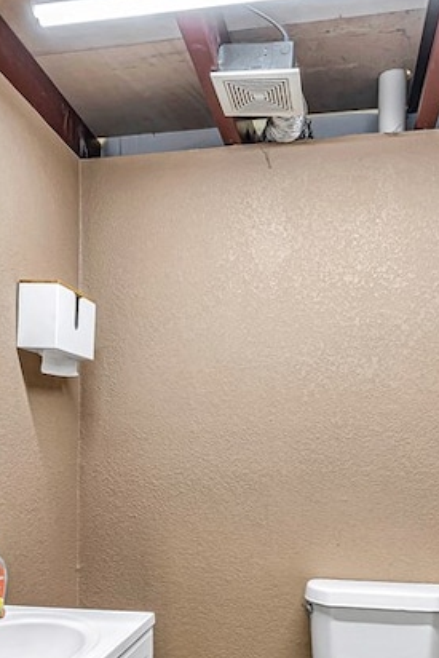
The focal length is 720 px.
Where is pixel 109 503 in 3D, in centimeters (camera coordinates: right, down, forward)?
(-39, 63, 250)

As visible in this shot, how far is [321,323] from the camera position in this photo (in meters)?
2.45

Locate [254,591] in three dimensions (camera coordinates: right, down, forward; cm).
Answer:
(12, 90, 235)

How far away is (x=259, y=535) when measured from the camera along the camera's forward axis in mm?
2375

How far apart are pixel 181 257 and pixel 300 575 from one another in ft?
3.86

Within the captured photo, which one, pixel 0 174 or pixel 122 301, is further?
pixel 122 301

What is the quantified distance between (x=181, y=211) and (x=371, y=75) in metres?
0.78

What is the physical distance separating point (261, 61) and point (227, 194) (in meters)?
0.58

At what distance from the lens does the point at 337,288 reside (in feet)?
8.06

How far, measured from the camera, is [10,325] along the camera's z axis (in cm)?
211

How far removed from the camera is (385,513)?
231cm

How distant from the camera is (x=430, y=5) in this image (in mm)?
2121

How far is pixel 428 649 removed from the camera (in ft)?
6.83

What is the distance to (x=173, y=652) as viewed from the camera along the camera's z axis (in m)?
2.37

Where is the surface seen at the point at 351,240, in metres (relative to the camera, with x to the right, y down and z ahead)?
(0.44, -0.28, 2.47)

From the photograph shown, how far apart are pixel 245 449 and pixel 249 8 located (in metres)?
1.30

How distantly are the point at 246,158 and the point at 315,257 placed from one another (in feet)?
1.39

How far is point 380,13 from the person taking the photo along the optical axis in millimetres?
2192

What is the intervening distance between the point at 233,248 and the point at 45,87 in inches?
31.4

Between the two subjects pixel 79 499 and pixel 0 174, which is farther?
pixel 79 499
